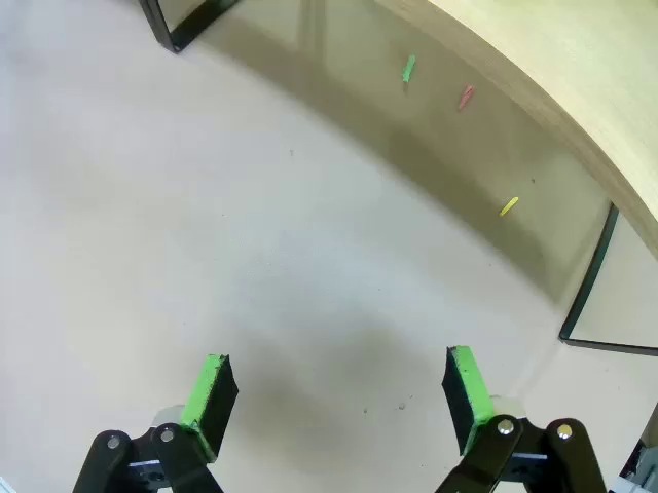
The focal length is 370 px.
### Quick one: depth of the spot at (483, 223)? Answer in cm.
Approximately 26.4 cm.

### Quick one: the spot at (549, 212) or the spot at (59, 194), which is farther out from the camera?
The spot at (549, 212).

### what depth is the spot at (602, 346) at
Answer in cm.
Approximately 24.1 cm.

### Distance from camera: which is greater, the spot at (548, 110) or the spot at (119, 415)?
The spot at (119, 415).

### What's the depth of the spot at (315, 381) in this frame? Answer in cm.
Approximately 24.0 cm.

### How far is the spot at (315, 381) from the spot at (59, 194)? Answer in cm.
Approximately 23.7 cm.

